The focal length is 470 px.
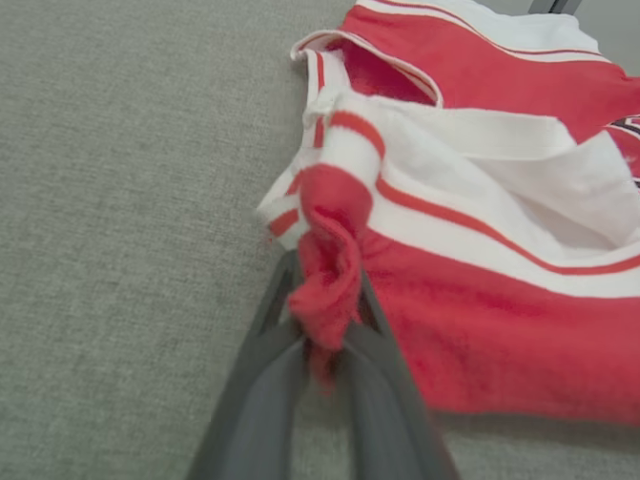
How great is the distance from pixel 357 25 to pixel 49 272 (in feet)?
0.655

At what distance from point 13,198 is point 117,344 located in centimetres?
6.5

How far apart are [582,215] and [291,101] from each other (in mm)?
127

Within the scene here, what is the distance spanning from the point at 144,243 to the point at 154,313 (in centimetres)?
2.5

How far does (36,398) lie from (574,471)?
0.494ft

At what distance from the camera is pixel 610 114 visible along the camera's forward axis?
0.240 metres

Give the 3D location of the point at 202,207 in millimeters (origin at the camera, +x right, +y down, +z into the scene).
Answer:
(-41, -11, 164)

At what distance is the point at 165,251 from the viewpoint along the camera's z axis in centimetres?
15.2

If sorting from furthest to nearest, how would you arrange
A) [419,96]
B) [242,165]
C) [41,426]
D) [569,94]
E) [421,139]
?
1. [569,94]
2. [419,96]
3. [242,165]
4. [421,139]
5. [41,426]

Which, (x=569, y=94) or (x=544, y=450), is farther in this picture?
(x=569, y=94)

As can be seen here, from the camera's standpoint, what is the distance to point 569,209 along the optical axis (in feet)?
0.519

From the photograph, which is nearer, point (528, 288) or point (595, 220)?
point (528, 288)

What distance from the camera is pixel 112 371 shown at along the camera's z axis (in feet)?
0.421

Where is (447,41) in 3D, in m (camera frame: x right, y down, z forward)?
(0.071, -0.111, 0.257)

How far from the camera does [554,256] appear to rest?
0.493 feet

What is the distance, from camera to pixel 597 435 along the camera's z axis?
0.459ft

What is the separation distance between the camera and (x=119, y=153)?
0.173 meters

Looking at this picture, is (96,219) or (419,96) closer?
(96,219)

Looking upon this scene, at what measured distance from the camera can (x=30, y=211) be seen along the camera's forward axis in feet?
0.500

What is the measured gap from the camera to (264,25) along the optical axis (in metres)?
0.256

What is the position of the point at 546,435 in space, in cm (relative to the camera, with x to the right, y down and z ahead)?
(6.8, 5.9, 13.8)

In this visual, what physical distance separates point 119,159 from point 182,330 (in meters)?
0.073

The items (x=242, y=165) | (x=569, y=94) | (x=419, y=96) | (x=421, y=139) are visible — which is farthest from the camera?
(x=569, y=94)
